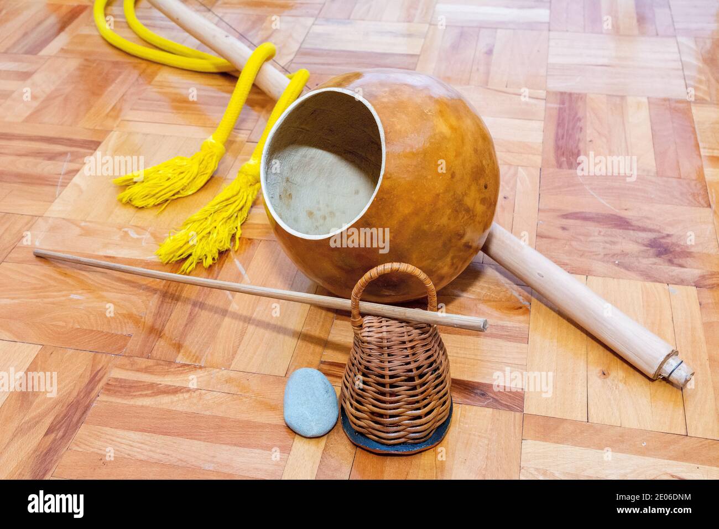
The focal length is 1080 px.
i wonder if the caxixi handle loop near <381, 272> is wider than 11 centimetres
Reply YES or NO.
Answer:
NO
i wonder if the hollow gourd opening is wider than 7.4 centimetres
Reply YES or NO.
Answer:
YES
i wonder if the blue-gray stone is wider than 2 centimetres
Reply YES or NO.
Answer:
YES
